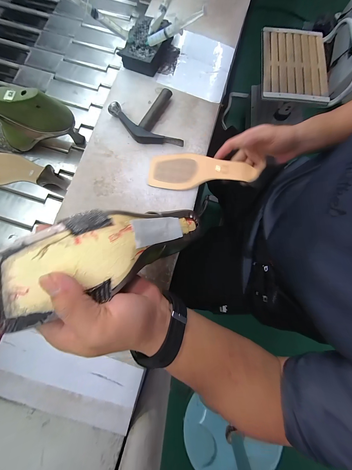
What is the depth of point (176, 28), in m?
0.358
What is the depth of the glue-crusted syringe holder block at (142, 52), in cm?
42.6
